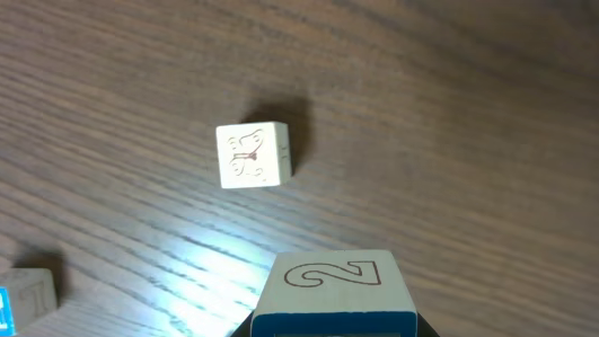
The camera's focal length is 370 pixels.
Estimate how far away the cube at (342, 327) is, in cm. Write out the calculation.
True span ~ 3.1 cm
Opposite edges: (252, 327), (416, 327)
Span in pixels = 416 - 252 = 164 px
Distance from the camera = focal length * true span / span in pixels = 370 * 3.1 / 164 = 7.0 cm
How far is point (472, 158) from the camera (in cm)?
19.7
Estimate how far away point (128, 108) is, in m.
0.210
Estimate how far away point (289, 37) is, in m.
0.195
